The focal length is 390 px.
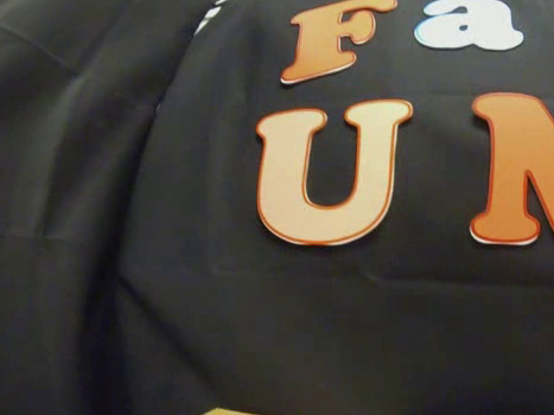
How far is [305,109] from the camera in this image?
78.5 centimetres

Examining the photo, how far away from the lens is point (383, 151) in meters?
0.667

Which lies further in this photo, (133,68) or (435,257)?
(133,68)

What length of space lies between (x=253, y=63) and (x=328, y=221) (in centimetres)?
52.4

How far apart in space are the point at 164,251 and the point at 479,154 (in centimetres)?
69.1

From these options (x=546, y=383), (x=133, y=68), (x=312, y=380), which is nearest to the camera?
(x=546, y=383)

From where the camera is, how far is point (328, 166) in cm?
71.9

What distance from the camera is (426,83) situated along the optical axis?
2.220ft

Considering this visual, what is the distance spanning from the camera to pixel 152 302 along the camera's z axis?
82.5 centimetres

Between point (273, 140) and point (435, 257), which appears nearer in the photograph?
point (435, 257)

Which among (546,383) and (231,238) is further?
(231,238)

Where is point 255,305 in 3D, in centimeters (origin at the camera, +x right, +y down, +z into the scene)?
(-4.7, 20.8, 71.0)

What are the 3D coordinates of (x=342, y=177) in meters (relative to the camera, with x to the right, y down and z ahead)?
(0.119, -0.064, 0.699)

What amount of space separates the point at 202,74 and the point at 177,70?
106 millimetres

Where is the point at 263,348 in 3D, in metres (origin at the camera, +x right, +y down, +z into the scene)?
(-0.037, 0.297, 0.683)

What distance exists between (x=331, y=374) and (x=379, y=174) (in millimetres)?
416

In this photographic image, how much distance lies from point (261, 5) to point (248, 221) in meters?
0.722

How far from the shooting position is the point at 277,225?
726 mm

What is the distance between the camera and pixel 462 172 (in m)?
0.590

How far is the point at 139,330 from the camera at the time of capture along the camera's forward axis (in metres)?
0.828

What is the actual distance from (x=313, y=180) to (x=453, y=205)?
0.269 m

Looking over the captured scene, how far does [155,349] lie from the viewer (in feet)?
2.650

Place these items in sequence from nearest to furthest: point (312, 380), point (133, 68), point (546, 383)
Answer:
point (546, 383) < point (312, 380) < point (133, 68)
